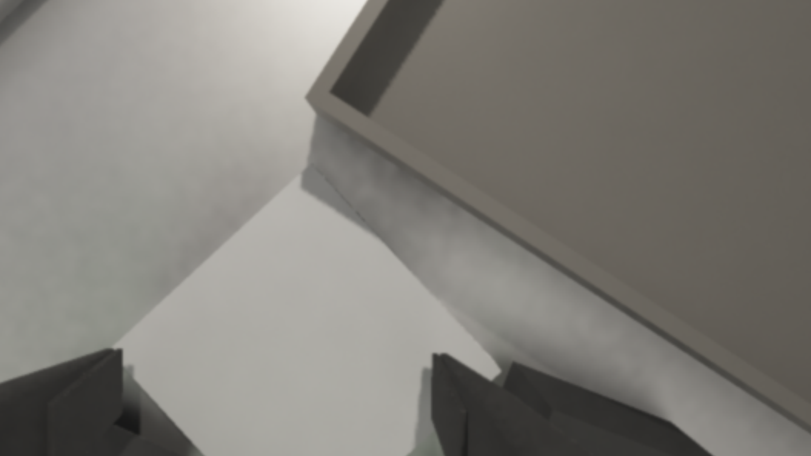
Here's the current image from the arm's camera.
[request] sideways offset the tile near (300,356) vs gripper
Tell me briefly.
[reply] Looks like 0.006 meters to the right.
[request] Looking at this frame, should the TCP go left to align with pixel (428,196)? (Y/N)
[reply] N.
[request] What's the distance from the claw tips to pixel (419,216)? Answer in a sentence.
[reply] I'd put it at 0.063 meters.
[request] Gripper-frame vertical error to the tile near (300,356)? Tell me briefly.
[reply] Around 0.003 meters up, I think.
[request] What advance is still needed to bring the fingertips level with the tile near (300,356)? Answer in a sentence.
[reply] It's 0.010 meters.
